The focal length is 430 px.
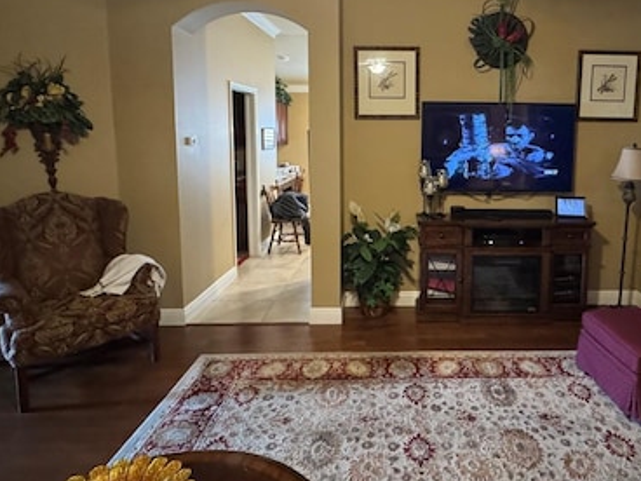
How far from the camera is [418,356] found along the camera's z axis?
3.04 m

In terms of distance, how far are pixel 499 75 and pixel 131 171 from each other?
9.98 ft

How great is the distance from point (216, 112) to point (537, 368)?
11.4 feet

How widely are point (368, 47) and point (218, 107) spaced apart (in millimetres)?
1615

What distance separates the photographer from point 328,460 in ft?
7.33

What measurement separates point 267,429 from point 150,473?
4.28 ft

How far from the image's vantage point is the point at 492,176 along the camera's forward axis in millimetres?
3484

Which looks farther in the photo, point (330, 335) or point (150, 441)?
point (330, 335)

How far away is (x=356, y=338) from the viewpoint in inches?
134

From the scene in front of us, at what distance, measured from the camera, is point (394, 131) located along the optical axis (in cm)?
358

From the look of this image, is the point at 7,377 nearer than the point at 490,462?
No

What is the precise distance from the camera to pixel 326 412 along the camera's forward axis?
2582 millimetres

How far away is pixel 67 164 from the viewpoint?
3.54 m

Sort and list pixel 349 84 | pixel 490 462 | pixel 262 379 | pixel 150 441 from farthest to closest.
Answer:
pixel 349 84
pixel 262 379
pixel 150 441
pixel 490 462

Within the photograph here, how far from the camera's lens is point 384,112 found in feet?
11.6

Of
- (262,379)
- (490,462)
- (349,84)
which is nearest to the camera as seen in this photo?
(490,462)

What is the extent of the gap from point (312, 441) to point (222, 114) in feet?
10.3

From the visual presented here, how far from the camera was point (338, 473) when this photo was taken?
2.16 meters

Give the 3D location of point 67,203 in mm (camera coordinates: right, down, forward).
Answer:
(-1650, -307, 3400)

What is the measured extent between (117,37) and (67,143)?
857mm

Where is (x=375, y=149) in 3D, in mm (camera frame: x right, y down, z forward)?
(498, -805, 3652)

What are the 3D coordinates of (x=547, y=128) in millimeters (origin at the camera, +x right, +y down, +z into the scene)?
(1958, -963, 3307)
